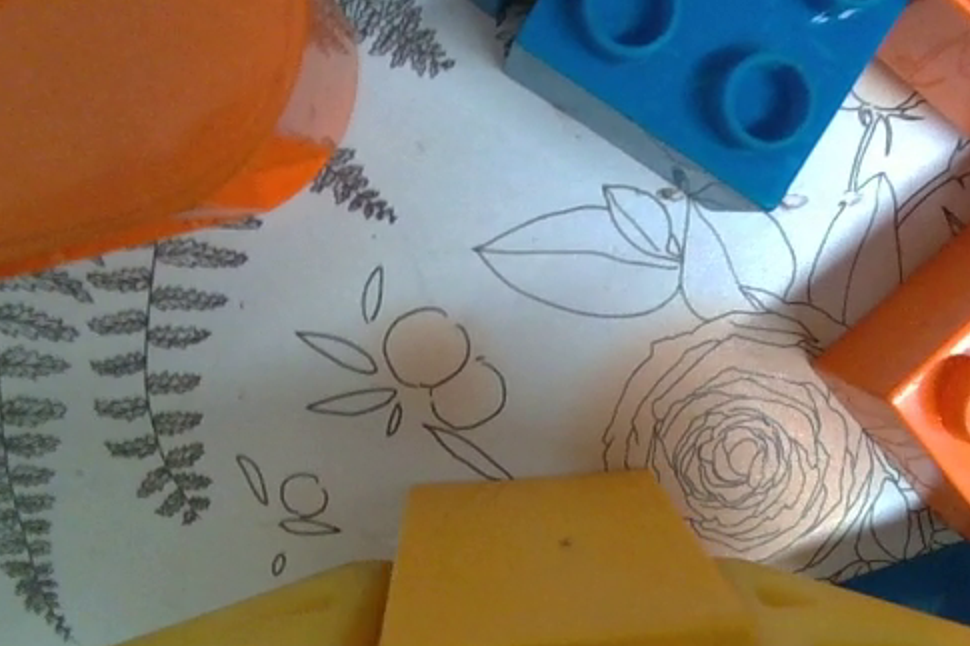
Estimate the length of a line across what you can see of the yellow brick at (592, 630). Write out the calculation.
Real size ≈ 3.1 cm
Endpoints: (385, 630), (749, 630)
Size in the image = 749 - 385 = 364 px
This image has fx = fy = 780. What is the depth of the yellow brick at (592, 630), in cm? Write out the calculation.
Distance = focal length × real size / size in the image = 780 × 3.1 / 364 = 6.6 cm
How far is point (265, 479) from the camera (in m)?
0.098
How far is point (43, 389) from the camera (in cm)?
9.4
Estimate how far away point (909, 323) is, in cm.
9.3
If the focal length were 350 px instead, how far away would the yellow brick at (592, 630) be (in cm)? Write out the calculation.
Distance = focal length × real size / size in the image = 350 × 3.1 / 364 = 3.0 cm
